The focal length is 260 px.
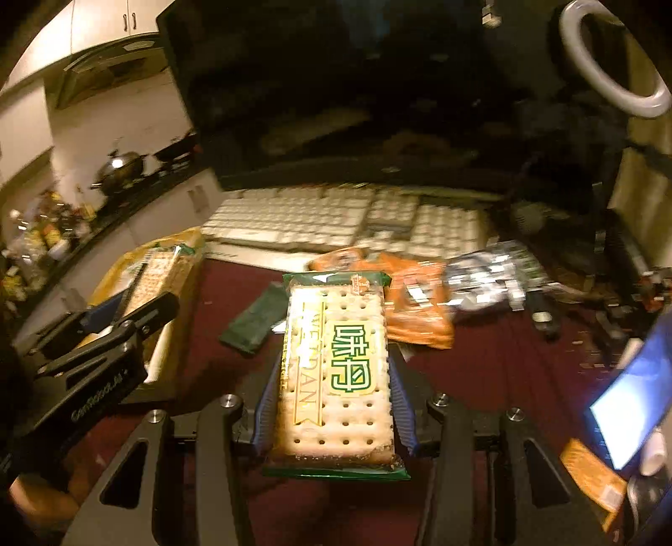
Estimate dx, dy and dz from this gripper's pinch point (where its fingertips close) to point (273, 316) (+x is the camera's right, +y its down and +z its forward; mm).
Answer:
(-62, -2, 121)

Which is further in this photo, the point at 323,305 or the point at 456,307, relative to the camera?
the point at 456,307

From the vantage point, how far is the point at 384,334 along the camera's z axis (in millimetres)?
114

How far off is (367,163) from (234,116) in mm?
244

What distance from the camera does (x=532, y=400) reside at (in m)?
0.139

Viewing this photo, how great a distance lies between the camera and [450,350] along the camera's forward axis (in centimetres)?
19.7

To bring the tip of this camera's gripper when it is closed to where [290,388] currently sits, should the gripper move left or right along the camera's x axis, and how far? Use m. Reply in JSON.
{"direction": "left", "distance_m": 0.019}

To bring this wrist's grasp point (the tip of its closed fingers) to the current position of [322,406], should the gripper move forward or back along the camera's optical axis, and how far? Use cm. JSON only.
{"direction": "back", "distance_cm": 3.5}

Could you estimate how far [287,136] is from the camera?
1.164 feet

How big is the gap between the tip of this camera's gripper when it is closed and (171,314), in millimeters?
108

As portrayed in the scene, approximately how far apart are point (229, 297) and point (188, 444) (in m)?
0.252

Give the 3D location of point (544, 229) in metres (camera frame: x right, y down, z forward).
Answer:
(0.300, -0.076, 0.273)

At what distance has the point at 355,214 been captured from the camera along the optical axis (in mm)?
331

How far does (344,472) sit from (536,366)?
184mm

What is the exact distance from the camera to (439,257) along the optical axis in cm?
25.6

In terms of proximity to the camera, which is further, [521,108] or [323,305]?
[521,108]

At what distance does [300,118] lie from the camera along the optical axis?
1.067 feet

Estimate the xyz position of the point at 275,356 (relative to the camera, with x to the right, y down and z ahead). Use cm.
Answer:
(-2.6, 3.2, 10.7)

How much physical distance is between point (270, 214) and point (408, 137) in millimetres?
232

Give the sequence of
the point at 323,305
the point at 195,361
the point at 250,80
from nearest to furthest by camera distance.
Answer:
the point at 323,305 < the point at 195,361 < the point at 250,80

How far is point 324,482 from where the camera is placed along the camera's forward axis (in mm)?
133

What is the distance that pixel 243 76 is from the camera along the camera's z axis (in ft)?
0.937

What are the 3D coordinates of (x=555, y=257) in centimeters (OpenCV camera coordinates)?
(27.3, -3.1, 23.1)

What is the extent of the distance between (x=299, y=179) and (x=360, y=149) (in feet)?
0.399

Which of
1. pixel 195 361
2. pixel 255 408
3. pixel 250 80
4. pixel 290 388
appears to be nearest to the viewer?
pixel 255 408

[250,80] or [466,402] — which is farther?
[250,80]

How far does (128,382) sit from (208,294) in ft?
0.800
